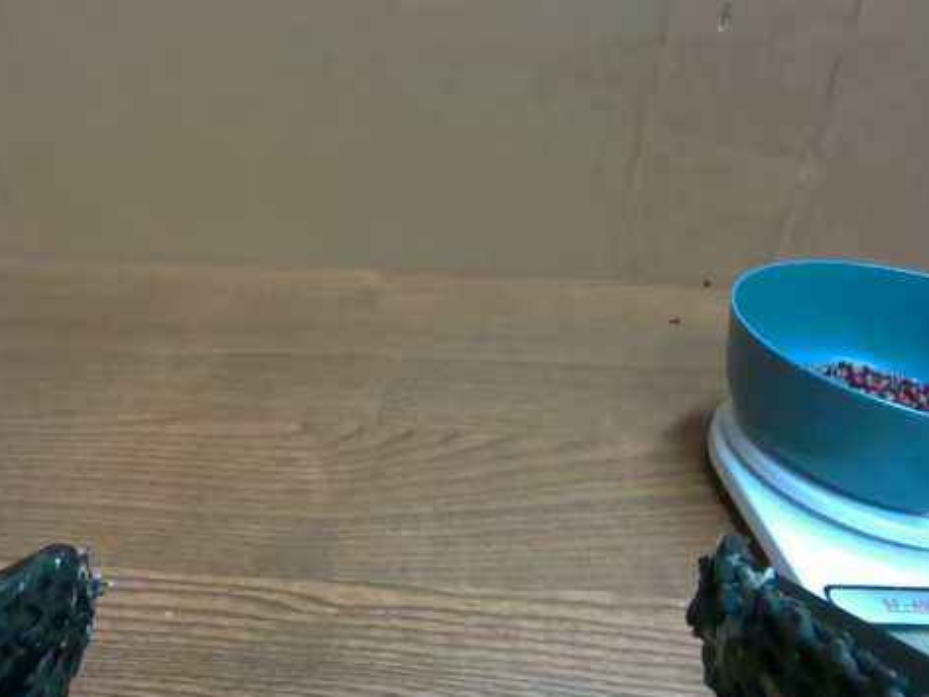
how much further forward from the gripper tips to the bowl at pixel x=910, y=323 about 0.270 m
State whether the white scale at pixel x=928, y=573 appears left or right of the gripper. right
How far forward, along the gripper's axis, is the white scale from the tips of the jaws? about 0.138 m
Do I correct left or right to get aligned with the bowl? right
